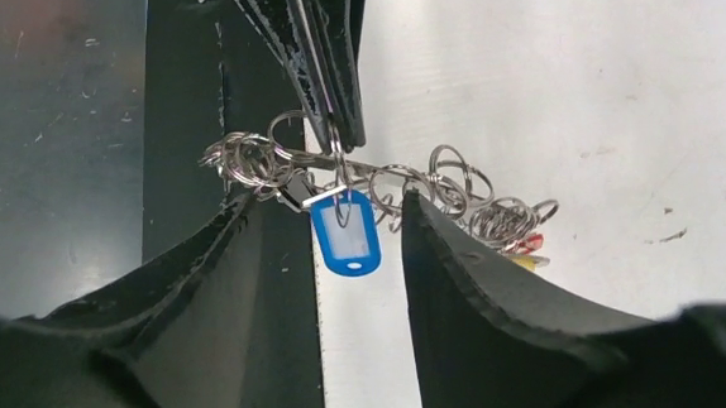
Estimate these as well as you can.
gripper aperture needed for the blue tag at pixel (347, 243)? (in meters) 0.021
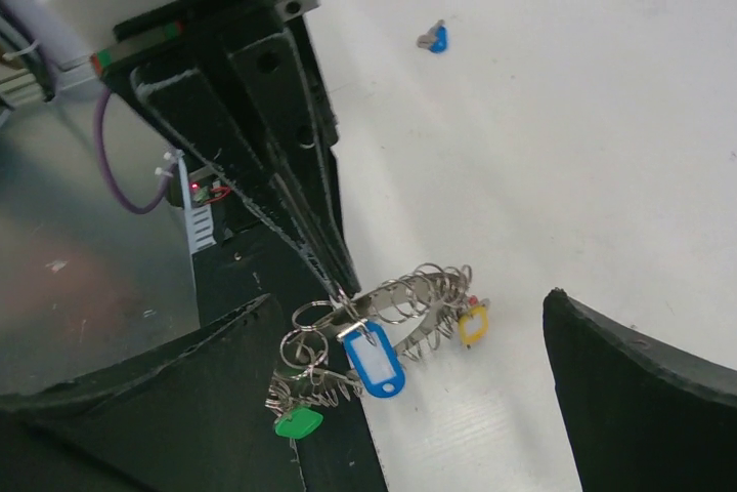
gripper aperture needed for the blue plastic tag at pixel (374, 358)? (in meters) 0.021
